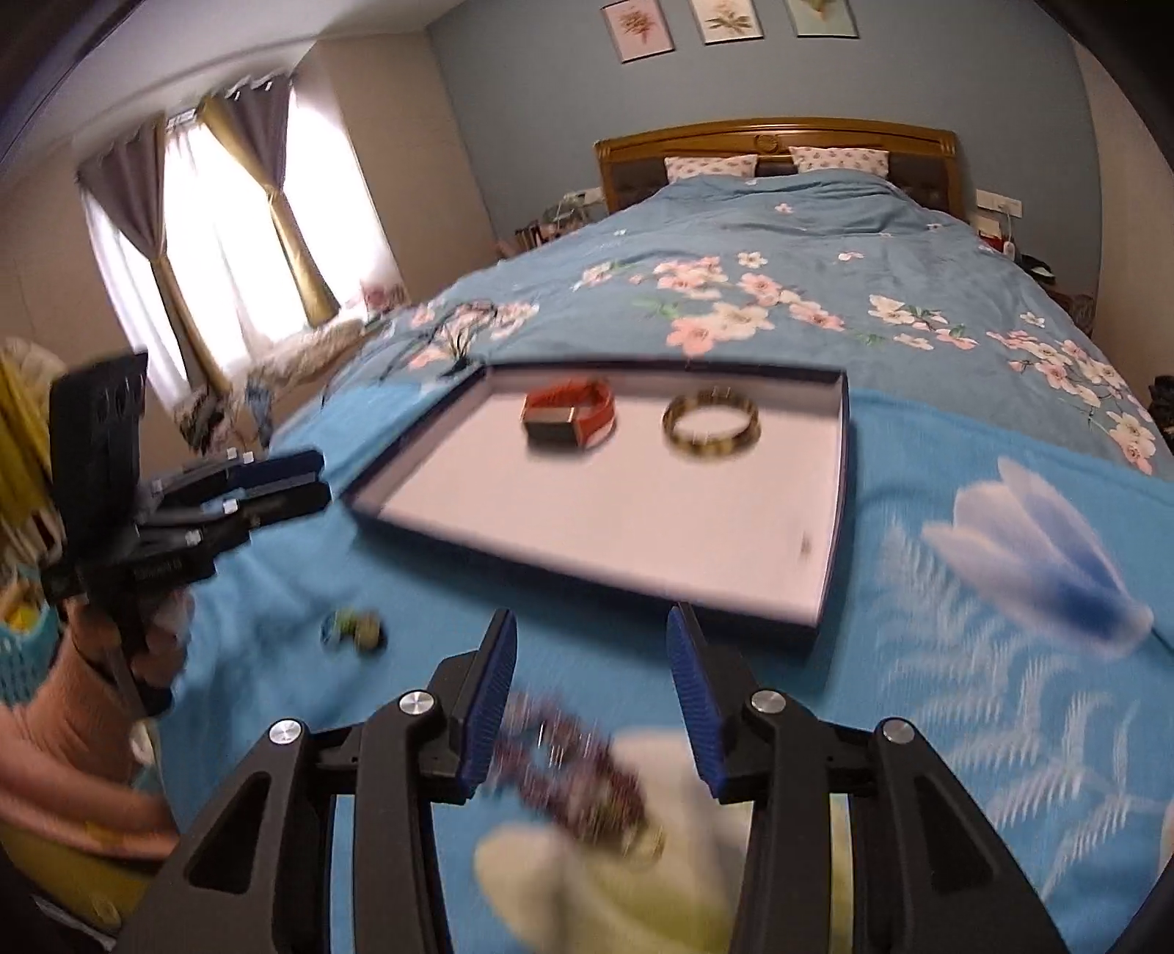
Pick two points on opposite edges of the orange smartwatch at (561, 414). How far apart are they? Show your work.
True size ≈ 6.2 cm
Endpoints: (522, 414), (614, 414)
Size in pixels = 614 - 522 = 92 px
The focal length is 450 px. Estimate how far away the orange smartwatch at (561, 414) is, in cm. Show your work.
Depth = focal length * true size / size in pixels = 450 * 6.2 / 92 = 30.3 cm
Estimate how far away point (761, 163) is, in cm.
146.0
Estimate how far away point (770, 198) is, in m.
1.312
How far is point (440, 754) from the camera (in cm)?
6.7
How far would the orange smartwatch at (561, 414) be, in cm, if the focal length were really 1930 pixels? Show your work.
Depth = focal length * true size / size in pixels = 1930 * 6.2 / 92 = 130.1 cm
